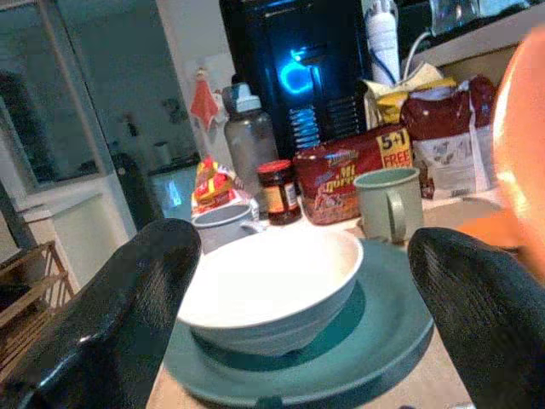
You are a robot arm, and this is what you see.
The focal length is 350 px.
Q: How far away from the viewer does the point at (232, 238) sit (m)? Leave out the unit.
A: 0.435
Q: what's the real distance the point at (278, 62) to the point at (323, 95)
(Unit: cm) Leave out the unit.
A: 11.2
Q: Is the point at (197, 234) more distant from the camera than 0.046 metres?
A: yes
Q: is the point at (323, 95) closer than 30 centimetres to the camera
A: no
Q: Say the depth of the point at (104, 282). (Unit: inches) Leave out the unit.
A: 2.6
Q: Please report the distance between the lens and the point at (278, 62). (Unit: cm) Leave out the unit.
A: 68.7
